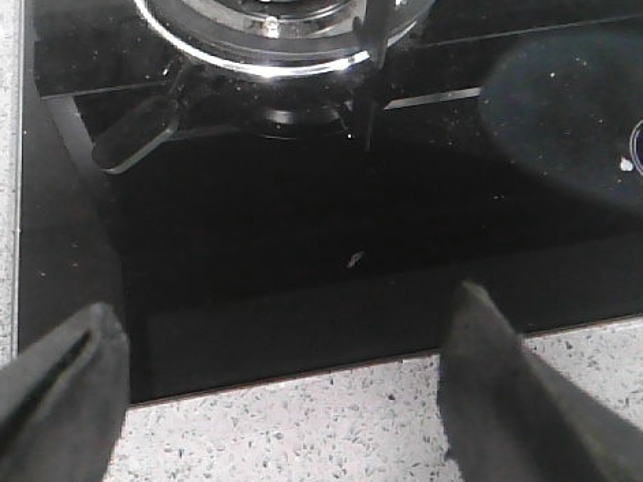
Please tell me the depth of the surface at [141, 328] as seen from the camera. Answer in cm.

Approx. 28.2 centimeters.

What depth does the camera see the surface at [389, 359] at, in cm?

Approx. 28.3 centimeters.

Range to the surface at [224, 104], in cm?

Approx. 33.8 centimeters.

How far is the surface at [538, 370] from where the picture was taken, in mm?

Approx. 90 millimeters.

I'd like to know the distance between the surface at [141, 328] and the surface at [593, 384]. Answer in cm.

Approx. 18.7 centimeters.

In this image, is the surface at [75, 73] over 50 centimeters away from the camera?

No.

